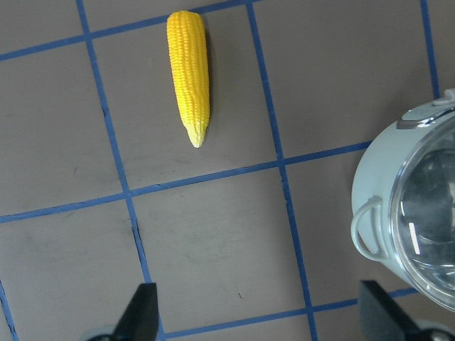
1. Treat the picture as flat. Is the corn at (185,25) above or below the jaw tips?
above
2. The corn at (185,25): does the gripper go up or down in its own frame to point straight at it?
up
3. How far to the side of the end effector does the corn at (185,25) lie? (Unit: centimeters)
left 7.0 cm
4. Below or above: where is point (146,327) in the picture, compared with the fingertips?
below
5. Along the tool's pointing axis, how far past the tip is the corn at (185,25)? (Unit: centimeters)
29.5 cm
